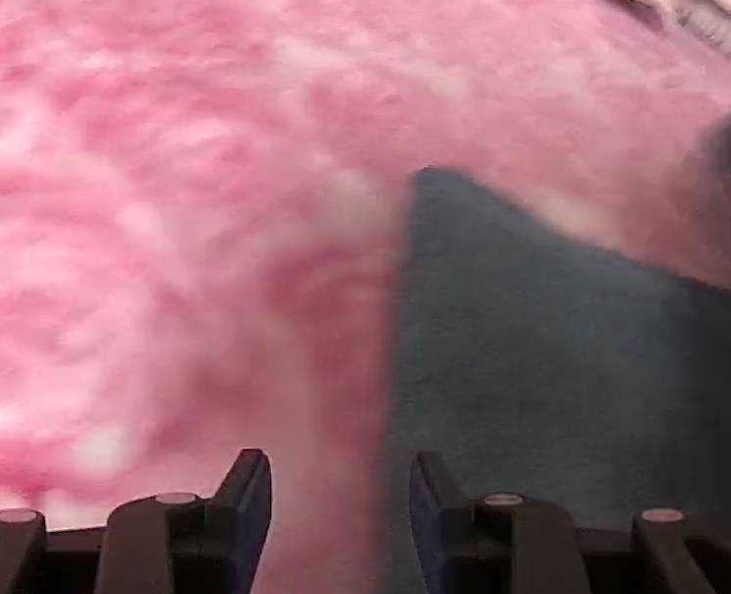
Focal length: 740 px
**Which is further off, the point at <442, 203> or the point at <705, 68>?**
The point at <705, 68>

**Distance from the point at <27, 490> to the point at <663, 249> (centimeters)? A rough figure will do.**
Approx. 38 centimeters

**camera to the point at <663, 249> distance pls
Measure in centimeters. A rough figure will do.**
Approx. 43 centimeters

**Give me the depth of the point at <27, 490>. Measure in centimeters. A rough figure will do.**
Approx. 18 centimeters

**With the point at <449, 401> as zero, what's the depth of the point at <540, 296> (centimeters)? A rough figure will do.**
Approx. 5 centimeters

